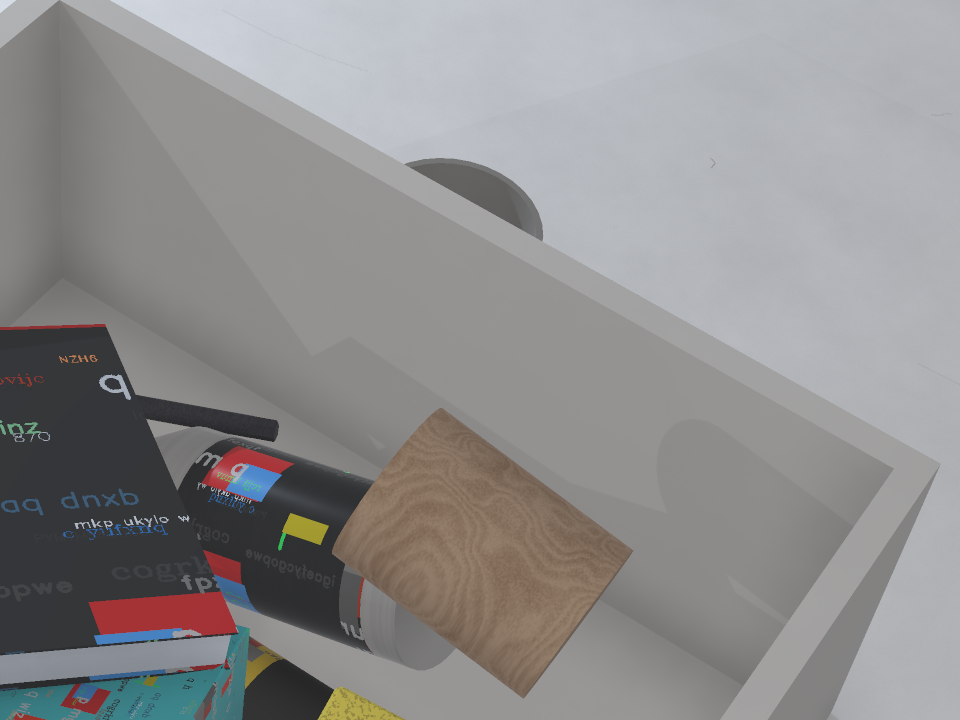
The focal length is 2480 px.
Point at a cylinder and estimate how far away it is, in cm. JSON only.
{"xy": [480, 550], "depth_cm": 81.9}
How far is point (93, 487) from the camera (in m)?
0.856
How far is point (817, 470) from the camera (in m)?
0.902
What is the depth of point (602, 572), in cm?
82.2
